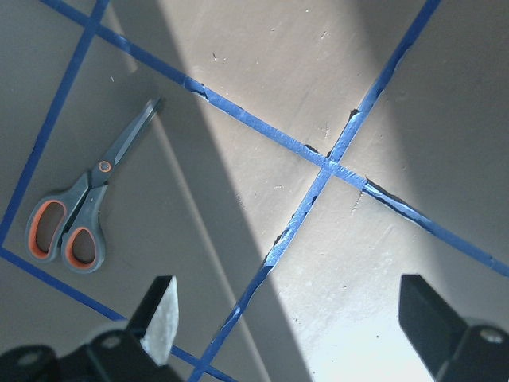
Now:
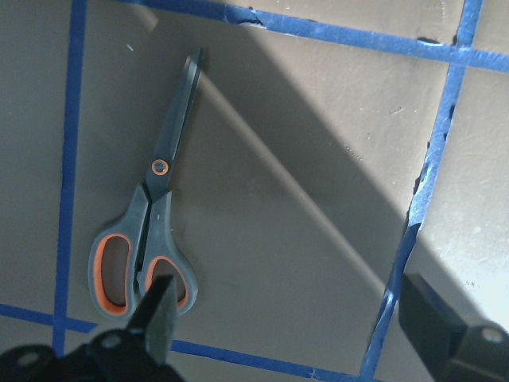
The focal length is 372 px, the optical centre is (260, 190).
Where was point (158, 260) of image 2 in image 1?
[82, 229]
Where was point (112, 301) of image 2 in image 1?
[39, 246]
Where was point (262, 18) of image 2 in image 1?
[208, 94]
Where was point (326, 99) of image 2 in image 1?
[234, 161]
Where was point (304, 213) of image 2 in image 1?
[196, 232]
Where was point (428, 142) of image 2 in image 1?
[293, 214]
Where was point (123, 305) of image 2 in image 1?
[46, 252]
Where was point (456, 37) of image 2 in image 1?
[330, 152]
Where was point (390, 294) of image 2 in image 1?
[238, 308]
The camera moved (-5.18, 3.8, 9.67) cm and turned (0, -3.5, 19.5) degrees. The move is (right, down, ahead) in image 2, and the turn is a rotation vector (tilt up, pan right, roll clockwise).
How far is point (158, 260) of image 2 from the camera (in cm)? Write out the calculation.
In image 1: (82, 229)
Lens distortion: small
Corrected for the turn = (82, 229) rotated by (0, 3.5, -19.5) degrees = (131, 280)
Parallax in x = 131 - 158 = -27 px
Pixels from centre = 131 - 260 = -129 px
Depth = (focal length * move right - pixels from centre * move ahead) / parallax = (372 * (-5.18) - (-129) * 9.67) / (-27) = (-1926.96 - (-1247.43)) / (-27) = -679.53 / (-27) = 25.2 cm
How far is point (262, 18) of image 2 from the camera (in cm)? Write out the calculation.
In image 1: (208, 94)
Lens distortion: small
Corrected for the turn = (208, 94) rotated by (0, 3.5, -19.5) degrees = (202, 114)
Parallax in y = 114 - 18 = 96 px
Pixels from centre = 114 - 190 = -76 px
Depth = (focal length * move down - pixels from centre * move ahead) / parallax = (372 * 3.8 - (-76) * 9.67) / 96 = (1413.6 - (-734.92)) / 96 = 2148.52 / 96 = 22.4 cm
